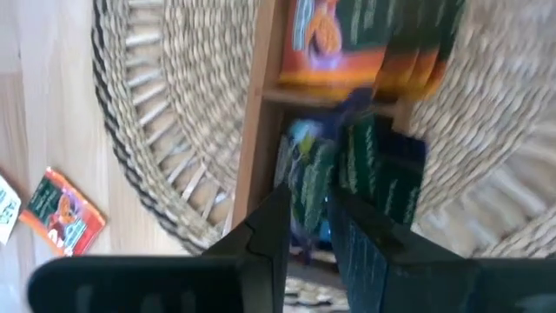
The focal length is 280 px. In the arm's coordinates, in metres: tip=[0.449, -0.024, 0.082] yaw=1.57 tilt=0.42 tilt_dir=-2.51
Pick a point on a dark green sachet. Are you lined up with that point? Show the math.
Dark green sachet: at (315, 178)
Going straight down, the gripper lands at: (312, 199)
Gap right in the picture ~ 0.002 m
Gap up in the picture ~ 0.009 m
Picture right, in the arm's axes = (cos(yaw), sin(yaw)) = (cos(1.57), sin(1.57)) = (0.001, 1.000)
Picture up, in the arm's axes = (-sin(yaw), cos(yaw)) = (-1.000, 0.001)
Move = gap right * picture right + gap up * picture up = 0.002 * (0.001, 1.000) + 0.009 * (-1.000, 0.001) = (-0.009, 0.002) m
Goal = tip + move = (0.449, -0.024) + (-0.009, 0.002) = (0.440, -0.022) m
Distance to move = sqrt((-0.009)**2 + 0.002**2) = 0.009 m
Lined up (within 0.02 m)? 0.009 < 0.02, so yes
